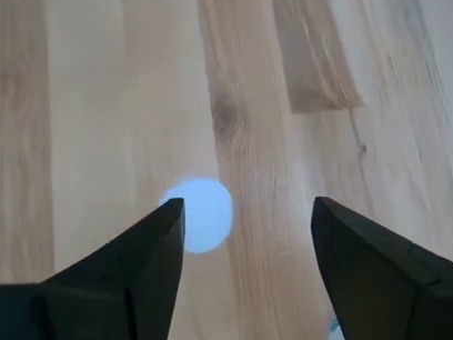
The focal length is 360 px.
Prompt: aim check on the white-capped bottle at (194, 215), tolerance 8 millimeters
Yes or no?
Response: no

